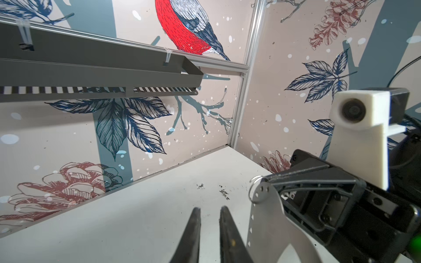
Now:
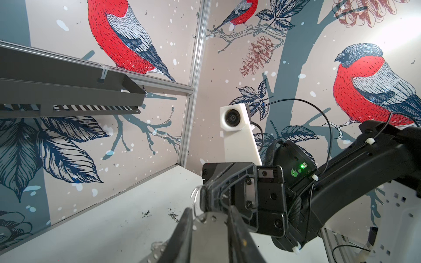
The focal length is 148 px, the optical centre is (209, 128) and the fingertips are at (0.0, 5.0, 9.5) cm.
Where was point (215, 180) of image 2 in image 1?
[283, 176]
